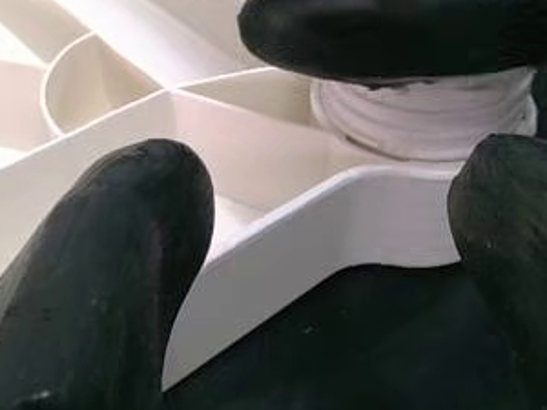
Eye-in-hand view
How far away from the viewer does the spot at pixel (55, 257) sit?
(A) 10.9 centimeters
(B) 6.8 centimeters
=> B
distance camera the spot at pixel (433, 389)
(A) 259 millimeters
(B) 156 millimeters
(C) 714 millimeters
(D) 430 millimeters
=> B
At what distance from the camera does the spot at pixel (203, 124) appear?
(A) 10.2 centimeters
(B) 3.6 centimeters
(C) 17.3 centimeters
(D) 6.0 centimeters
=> C
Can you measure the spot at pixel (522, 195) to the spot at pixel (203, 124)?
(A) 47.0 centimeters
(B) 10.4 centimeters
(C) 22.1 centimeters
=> B
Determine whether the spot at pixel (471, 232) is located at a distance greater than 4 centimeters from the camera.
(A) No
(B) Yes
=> B
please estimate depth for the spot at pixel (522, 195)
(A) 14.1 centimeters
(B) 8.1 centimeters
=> B
